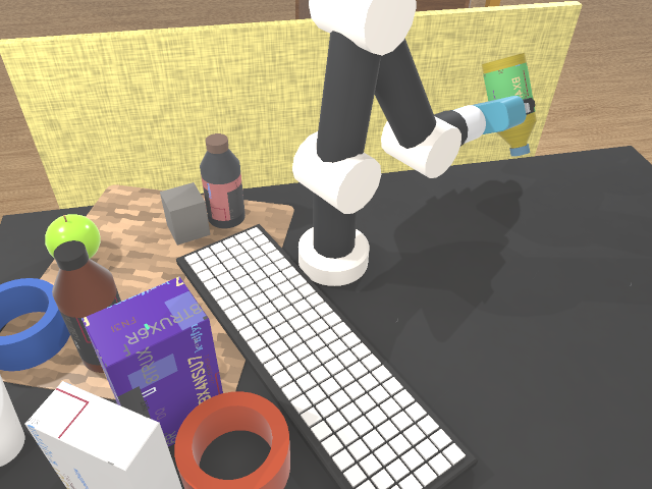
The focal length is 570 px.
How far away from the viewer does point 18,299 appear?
69.7 cm

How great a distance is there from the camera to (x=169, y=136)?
1.13 meters

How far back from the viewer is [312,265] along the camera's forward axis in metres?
0.74

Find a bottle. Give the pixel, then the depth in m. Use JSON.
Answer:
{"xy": [506, 85], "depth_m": 0.881}

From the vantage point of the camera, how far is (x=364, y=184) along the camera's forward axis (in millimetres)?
674

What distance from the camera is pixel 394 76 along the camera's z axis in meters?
0.63

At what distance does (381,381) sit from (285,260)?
0.22m

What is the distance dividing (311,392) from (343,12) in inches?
15.34

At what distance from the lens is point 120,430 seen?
1.362 feet

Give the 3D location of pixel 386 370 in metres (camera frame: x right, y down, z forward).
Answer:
(0.068, 0.141, 0.644)

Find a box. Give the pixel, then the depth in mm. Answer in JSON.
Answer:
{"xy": [157, 354], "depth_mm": 497}

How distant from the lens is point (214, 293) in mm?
723

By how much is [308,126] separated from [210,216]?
0.42m

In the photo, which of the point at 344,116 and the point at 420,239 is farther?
the point at 420,239

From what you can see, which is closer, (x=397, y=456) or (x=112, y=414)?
(x=112, y=414)

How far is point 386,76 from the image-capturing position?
2.053 feet

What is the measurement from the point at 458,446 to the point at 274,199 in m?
0.47

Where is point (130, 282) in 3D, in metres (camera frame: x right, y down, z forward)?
(-0.258, 0.051, 0.758)

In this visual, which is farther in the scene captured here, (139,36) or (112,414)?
(139,36)
